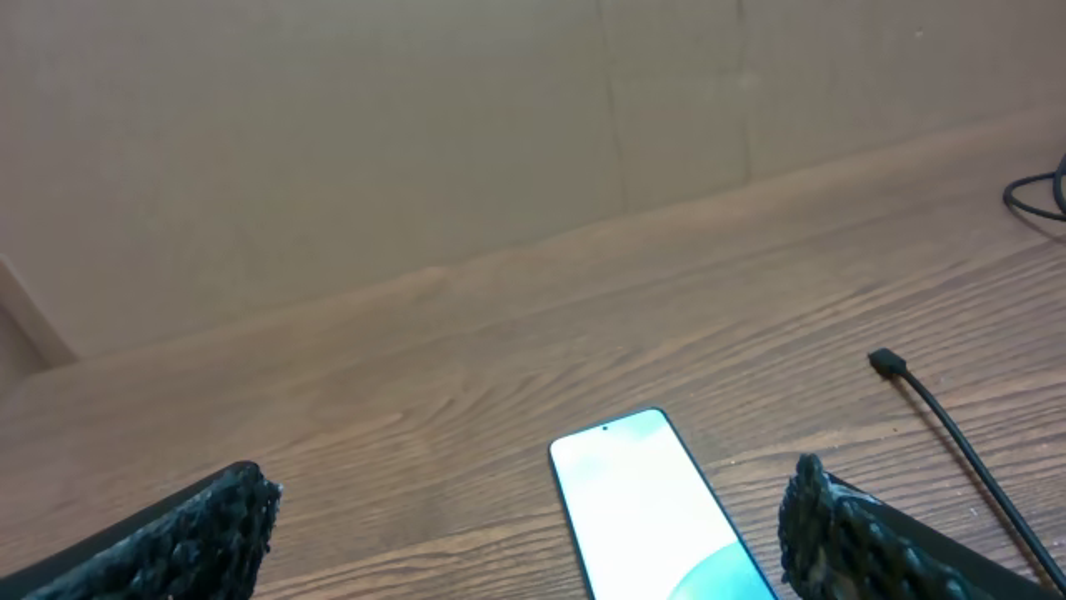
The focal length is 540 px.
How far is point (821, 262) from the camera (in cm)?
44.9
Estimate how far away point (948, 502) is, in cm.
25.0
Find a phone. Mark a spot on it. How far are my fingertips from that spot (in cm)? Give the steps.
Where the fingertips would meet: at (529, 492), depth ≈ 9.5 cm
Phone: at (660, 544), depth ≈ 25.8 cm
Forward = object depth − fingertip depth = 25.8 − 9.5 = 16.3 cm
Right of the fingertips ≈ 6.1 cm
Down from the fingertips ≈ 8.2 cm
Distance = √(forward² + right² + down²) = √(16.3² + 6.1² + 8.2²) = 19.2 cm
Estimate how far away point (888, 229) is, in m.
0.47
